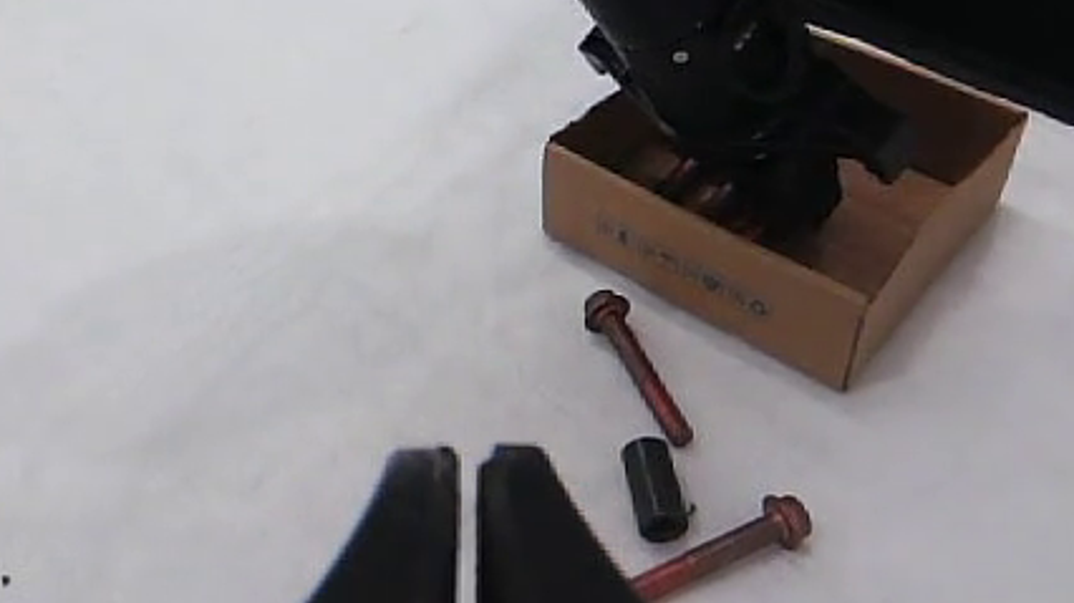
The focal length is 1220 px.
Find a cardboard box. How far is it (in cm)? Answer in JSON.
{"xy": [820, 309], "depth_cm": 45.9}
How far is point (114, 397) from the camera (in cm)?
48.8
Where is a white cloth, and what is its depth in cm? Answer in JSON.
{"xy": [81, 228], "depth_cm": 55.9}
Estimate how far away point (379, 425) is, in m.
0.473
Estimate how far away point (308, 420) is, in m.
0.476
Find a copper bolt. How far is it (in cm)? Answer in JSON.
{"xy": [608, 309], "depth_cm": 49.6}
